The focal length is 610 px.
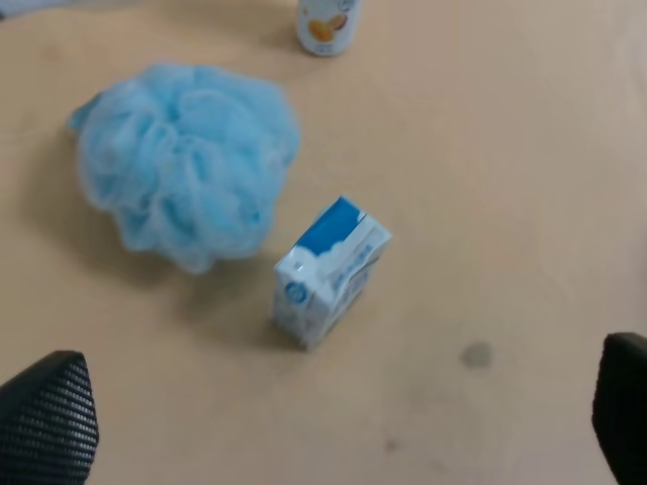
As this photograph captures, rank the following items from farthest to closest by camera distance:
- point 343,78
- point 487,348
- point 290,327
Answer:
point 343,78 > point 487,348 > point 290,327

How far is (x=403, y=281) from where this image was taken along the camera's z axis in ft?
1.52

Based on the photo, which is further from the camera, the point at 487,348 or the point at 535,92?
the point at 535,92

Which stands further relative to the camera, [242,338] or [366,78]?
[366,78]

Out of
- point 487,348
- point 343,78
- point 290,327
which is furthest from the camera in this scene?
point 343,78

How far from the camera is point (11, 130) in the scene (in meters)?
0.46

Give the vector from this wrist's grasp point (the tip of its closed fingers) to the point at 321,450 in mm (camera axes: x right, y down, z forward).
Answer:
(-7, 108, 290)

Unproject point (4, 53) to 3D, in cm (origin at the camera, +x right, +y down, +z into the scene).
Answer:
(-25.1, -14.9, 48.5)

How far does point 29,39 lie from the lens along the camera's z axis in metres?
0.49

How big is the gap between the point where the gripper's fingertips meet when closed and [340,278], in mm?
224

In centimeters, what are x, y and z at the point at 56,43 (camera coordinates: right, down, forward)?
(-21.5, -15.9, 49.5)

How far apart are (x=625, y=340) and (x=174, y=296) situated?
36.1cm

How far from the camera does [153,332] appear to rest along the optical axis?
0.42 meters

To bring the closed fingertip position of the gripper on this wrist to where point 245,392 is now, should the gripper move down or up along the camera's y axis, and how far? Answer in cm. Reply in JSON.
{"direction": "down", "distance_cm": 7.2}

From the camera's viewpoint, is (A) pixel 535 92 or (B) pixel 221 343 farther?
(A) pixel 535 92

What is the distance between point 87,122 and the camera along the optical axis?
0.38 m

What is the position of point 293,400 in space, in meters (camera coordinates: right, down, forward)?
(-0.022, 0.106, 0.419)

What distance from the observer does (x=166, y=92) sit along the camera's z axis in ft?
1.27

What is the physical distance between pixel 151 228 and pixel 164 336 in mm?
87

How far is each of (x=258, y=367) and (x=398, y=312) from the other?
10.9 cm

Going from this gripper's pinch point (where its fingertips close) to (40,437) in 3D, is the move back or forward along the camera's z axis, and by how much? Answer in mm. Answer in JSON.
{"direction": "back", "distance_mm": 20}

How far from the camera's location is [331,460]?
40.9cm

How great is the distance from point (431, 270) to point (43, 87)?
12.94 inches

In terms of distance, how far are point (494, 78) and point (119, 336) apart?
1.239ft

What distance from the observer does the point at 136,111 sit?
1.219 ft

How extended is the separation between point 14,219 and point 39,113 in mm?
88

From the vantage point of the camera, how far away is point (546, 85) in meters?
0.55
